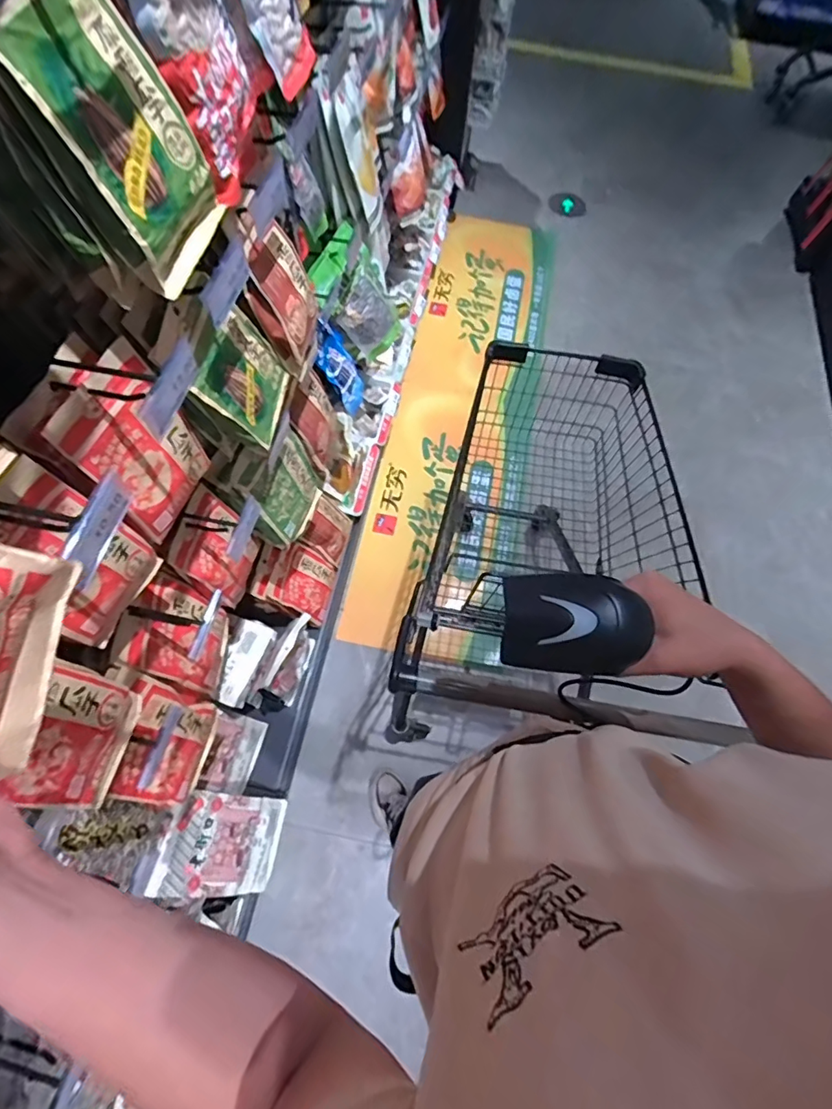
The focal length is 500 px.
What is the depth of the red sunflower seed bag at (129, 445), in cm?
61.2
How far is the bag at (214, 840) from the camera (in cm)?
102.1
